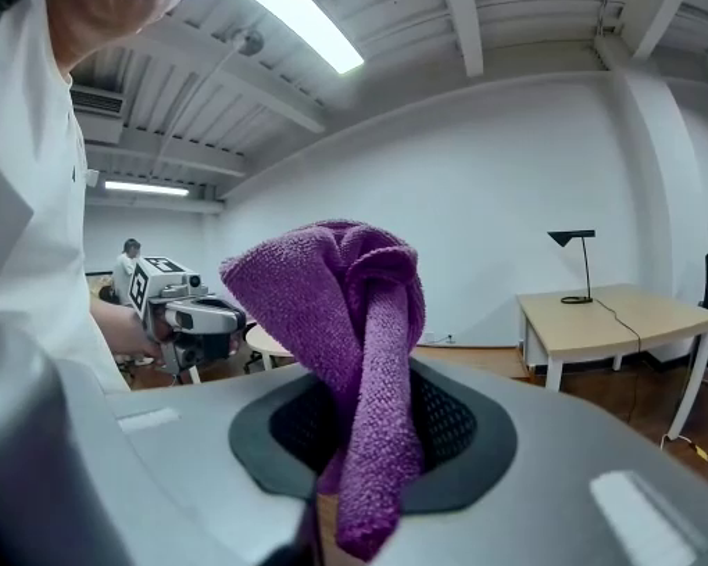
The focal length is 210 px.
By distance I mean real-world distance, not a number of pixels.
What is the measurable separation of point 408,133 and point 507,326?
185.1 centimetres

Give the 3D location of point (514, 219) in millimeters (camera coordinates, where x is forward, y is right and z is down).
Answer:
(1221, 1168, -434)

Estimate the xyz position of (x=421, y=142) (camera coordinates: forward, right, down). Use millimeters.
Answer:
(1506, 565, -1219)

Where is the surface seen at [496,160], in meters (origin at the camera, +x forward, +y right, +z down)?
(1.208, 1.082, -0.923)

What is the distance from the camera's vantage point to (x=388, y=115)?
5.214ft

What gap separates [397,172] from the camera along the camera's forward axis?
1.674 metres

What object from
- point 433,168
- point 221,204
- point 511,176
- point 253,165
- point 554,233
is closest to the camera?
point 554,233

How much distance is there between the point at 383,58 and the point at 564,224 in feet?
6.619

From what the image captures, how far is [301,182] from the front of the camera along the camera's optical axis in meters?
2.293

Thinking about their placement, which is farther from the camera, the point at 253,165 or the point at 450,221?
the point at 253,165

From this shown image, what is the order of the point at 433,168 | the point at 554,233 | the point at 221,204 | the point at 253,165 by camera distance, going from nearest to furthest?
the point at 554,233, the point at 433,168, the point at 253,165, the point at 221,204

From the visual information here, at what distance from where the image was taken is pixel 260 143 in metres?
2.450

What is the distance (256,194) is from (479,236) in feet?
9.681

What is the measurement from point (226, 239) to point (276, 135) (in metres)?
2.072

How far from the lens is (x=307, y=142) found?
206.6 centimetres

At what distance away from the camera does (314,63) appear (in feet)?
4.053

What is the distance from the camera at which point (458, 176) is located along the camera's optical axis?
55.25 inches

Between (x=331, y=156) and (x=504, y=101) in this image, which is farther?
(x=331, y=156)

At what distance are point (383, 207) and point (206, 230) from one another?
145.95 inches

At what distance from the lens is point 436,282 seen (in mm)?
1658

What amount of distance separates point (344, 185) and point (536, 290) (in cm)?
195.4

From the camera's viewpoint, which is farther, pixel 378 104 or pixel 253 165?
pixel 253 165

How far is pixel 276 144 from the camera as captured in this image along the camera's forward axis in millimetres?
2355
